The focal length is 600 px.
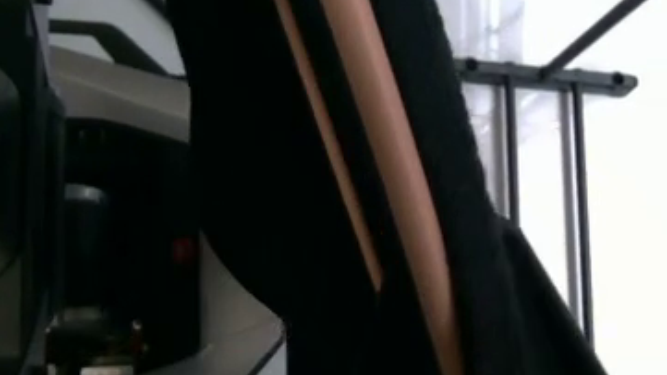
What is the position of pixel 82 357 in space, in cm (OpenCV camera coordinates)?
(-33.7, 23.2, 83.2)

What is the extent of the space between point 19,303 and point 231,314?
0.443 m

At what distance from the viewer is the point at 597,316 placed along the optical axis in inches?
41.53

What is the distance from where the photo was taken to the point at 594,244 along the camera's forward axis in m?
1.080

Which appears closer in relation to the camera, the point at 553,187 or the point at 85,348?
the point at 85,348

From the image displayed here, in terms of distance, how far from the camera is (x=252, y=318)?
77.5 centimetres

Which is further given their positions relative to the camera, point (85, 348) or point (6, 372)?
point (85, 348)

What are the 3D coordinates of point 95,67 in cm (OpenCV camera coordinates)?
(-29.8, -14.9, 81.2)

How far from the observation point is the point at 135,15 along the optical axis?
1.052 m

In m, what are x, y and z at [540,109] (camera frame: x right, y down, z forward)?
(0.394, -0.147, 1.119)

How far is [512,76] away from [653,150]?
332 millimetres

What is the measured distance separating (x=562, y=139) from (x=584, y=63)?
0.165 m

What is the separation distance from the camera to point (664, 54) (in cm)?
117.6

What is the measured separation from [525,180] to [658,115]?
0.331 m

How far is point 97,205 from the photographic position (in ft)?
2.685

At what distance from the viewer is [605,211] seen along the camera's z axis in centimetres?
109.5

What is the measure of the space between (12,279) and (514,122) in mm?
922

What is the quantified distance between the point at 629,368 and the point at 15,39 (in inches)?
42.65

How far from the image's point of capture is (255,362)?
2.505ft

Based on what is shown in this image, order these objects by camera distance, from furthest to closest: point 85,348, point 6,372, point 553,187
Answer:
point 553,187
point 85,348
point 6,372

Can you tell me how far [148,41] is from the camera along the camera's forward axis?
104.9 cm

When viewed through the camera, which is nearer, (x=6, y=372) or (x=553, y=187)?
(x=6, y=372)

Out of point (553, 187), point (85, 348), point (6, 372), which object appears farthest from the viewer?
point (553, 187)
